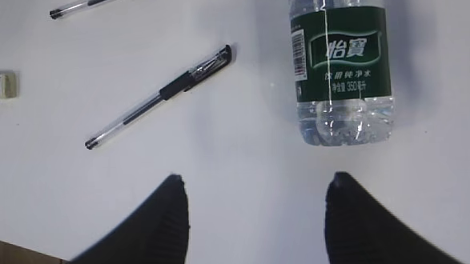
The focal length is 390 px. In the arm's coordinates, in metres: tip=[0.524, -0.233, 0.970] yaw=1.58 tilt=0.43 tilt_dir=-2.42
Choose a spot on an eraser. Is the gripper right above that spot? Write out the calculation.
Eraser: pixel (8, 78)
Spot straight below the gripper: (308, 124)
Error right in the picture ~ -0.278 m
Error up in the picture ~ 0.024 m
Picture right, in the arm's axes = (cos(yaw), sin(yaw)) = (cos(1.58), sin(1.58)) = (-0.009, 1.000)
Picture up, in the arm's axes = (-sin(yaw), cos(yaw)) = (-1.000, -0.009)
Move = error right * picture right + error up * picture up = -0.278 * (-0.009, 1.000) + 0.024 * (-1.000, -0.009) = (-0.021, -0.278) m
Goal = tip + move = (0.524, -0.233) + (-0.021, -0.278) = (0.503, -0.511) m
Distance to move = sqrt((-0.021)**2 + (-0.278)**2) = 0.279 m
Lined up (within 0.02 m)? 0.279 >= 0.02, so no
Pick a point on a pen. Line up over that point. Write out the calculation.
Pen: pixel (210, 66)
Spot straight below the gripper: (308, 124)
Error right in the picture ~ -0.083 m
Error up in the picture ~ 0.035 m
Picture right, in the arm's axes = (cos(yaw), sin(yaw)) = (cos(1.58), sin(1.58)) = (-0.009, 1.000)
Picture up, in the arm's axes = (-sin(yaw), cos(yaw)) = (-1.000, -0.009)
Move = error right * picture right + error up * picture up = -0.083 * (-0.009, 1.000) + 0.035 * (-1.000, -0.009) = (-0.034, -0.083) m
Goal = tip + move = (0.524, -0.233) + (-0.034, -0.083) = (0.490, -0.316) m
Distance to move = sqrt((-0.034)**2 + (-0.083)**2) = 0.090 m
Lined up to begin with (within 0.02 m)? 0.090 >= 0.02, so no
